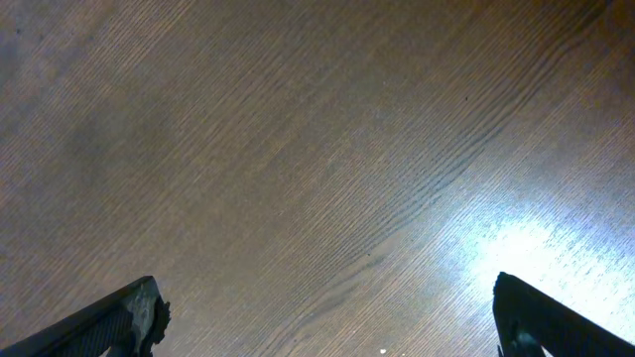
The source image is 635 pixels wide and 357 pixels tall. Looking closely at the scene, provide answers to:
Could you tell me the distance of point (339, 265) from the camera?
288 millimetres

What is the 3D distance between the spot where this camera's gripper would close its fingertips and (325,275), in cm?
20.1

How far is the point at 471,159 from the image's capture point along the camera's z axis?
0.960 feet

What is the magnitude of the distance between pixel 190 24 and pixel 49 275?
25.3 cm

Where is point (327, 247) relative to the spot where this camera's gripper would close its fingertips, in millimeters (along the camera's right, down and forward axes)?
(12, 28, 193)

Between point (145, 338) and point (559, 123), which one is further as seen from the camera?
point (559, 123)

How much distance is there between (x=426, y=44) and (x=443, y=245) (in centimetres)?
18.3

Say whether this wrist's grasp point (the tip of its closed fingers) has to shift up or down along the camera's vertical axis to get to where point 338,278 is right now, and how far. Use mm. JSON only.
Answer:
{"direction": "down", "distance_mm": 56}

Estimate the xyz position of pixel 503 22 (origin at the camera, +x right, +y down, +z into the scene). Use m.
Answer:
(0.174, -0.142, 0.293)

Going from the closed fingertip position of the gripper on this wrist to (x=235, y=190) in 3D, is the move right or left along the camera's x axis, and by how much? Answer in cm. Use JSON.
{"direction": "left", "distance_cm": 6.9}

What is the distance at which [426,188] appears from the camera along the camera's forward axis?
0.291m

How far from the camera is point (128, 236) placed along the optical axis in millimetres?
281

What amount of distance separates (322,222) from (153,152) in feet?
0.530

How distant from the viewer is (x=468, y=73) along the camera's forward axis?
0.292m

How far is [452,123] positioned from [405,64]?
6.8 centimetres

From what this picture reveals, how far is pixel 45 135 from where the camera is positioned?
278 millimetres

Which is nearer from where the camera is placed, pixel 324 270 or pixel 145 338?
pixel 145 338

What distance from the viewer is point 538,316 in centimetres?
6.9

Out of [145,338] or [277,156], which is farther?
[277,156]

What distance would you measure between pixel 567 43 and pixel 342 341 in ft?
1.126

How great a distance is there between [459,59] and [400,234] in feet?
0.551

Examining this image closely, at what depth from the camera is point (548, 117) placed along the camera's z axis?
11.62 inches

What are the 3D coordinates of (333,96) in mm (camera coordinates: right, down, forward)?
(17, -72, 287)

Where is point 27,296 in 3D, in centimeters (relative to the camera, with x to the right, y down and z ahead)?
(-25.1, 10.4, 27.8)

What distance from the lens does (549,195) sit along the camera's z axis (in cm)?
29.6
